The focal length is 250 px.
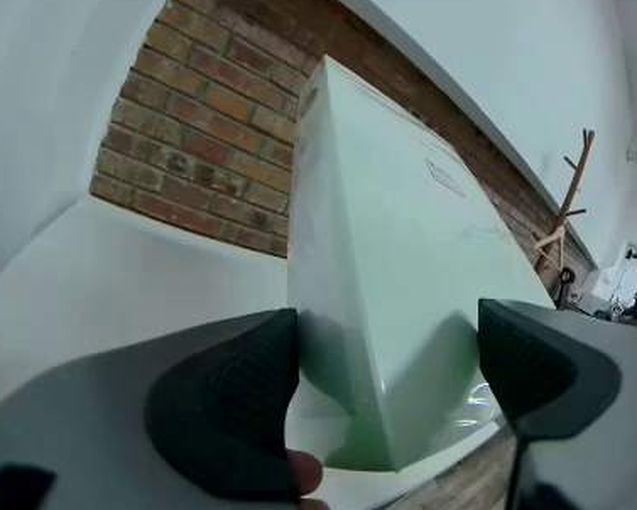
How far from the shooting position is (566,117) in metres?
0.73

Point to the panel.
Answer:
(379, 247)

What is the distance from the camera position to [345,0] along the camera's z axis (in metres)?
0.39

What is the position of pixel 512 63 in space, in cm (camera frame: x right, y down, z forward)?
(60.4, -59.3, 50.7)

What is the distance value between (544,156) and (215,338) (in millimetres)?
1298

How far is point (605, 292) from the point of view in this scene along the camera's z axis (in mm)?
2996

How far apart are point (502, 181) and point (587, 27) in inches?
41.67

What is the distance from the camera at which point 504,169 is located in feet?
3.00

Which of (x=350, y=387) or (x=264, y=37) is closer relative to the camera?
(x=350, y=387)

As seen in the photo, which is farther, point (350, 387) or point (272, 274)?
point (272, 274)

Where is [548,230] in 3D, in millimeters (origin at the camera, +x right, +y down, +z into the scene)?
(1606, -81, 1374)

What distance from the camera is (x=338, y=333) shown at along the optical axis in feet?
0.27

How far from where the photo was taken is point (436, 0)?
1.203ft

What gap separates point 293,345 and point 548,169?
1.35 metres

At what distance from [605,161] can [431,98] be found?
2068 millimetres

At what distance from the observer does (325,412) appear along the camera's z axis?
0.08 metres

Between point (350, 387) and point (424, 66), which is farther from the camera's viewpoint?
point (424, 66)

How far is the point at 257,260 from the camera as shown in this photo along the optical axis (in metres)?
0.68
